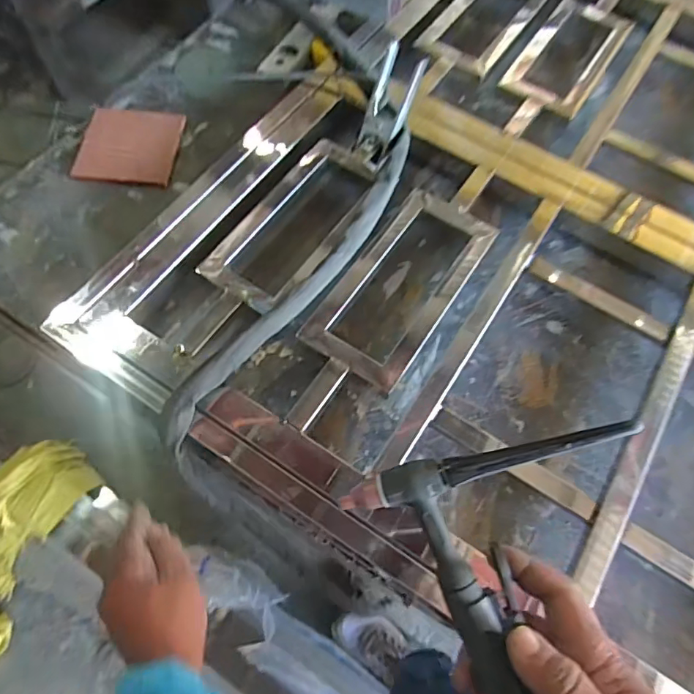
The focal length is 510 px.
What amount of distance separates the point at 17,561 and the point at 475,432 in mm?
1108

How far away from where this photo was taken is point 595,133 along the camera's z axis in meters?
0.713

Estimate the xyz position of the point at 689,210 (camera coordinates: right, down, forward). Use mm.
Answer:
(494, -197, 730)

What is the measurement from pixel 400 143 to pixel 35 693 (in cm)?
130.2

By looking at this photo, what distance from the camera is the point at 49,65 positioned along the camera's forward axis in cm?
154.0

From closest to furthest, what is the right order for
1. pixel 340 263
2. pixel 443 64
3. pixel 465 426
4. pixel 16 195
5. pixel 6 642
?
pixel 465 426 → pixel 340 263 → pixel 16 195 → pixel 443 64 → pixel 6 642

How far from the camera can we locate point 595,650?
26.9 centimetres

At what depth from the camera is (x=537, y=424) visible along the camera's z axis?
603 mm

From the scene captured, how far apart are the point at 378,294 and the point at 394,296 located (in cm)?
2.3

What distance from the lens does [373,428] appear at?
23.36 inches

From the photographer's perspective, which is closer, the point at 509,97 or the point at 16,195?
the point at 16,195

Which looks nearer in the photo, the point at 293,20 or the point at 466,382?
the point at 466,382

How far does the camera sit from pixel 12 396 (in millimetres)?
1286

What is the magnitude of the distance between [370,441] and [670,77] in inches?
29.51

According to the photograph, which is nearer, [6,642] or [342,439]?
[342,439]

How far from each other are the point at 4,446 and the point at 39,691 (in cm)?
58.0

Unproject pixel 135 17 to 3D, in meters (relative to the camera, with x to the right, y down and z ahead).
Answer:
(-0.693, -1.079, 1.657)

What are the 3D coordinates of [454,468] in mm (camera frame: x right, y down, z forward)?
(63, 71, 299)

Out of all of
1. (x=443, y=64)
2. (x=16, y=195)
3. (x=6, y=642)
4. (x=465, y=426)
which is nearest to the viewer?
(x=465, y=426)

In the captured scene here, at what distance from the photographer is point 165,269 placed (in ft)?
2.050

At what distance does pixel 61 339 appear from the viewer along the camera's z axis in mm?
567

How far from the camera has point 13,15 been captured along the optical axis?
1346mm

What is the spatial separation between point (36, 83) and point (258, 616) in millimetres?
1689
